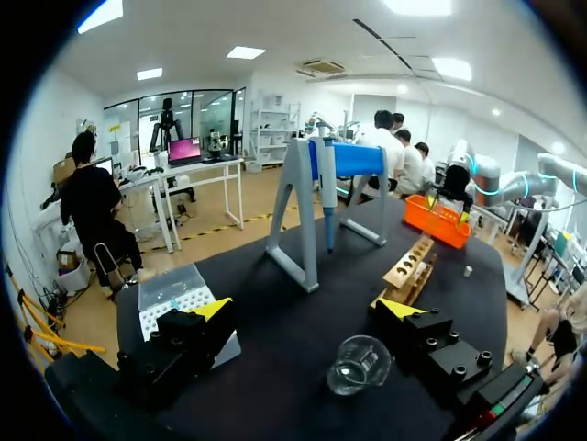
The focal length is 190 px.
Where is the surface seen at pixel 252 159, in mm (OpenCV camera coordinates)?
(-1253, -1754, 4514)

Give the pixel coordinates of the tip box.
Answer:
(179,294)

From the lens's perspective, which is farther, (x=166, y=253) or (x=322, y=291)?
(x=166, y=253)

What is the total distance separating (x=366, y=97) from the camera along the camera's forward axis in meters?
4.930

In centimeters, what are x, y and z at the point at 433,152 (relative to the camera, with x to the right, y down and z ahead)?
(348.3, -206.1, 407.0)

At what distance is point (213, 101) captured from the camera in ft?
13.884

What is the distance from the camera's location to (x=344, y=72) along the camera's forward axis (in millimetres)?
3334

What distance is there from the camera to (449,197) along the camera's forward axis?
434 mm

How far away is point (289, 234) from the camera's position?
55.5 cm

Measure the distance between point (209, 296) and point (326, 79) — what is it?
17.683 ft

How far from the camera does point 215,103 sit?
4.317 metres

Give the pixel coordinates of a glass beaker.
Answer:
(359, 365)

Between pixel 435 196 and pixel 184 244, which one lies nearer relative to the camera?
pixel 435 196

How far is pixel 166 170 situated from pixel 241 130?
422.9cm

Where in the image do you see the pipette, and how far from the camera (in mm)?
[327, 188], 315 mm

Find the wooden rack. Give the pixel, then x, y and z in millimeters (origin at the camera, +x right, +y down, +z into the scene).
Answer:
(410, 265), at (211, 69, 338)

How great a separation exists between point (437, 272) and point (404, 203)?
0.531 metres

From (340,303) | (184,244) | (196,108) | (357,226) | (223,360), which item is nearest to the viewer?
(223,360)

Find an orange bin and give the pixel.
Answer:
[439,221]

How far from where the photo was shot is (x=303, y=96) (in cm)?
446.8

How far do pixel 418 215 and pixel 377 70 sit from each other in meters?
4.075

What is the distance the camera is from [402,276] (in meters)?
0.302
